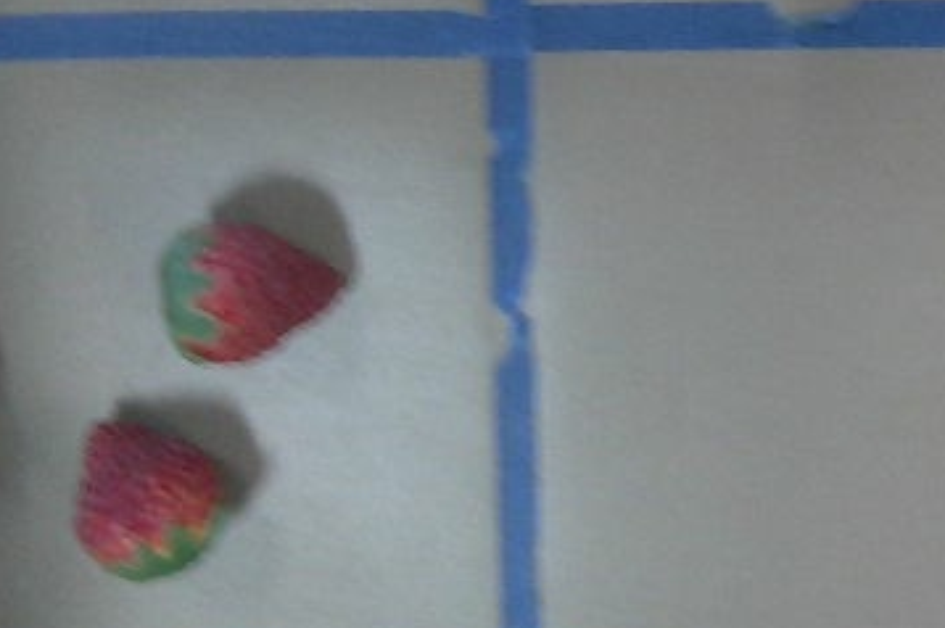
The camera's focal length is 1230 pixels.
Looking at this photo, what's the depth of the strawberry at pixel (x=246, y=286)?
24.9 centimeters
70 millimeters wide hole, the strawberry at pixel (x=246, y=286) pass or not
Yes
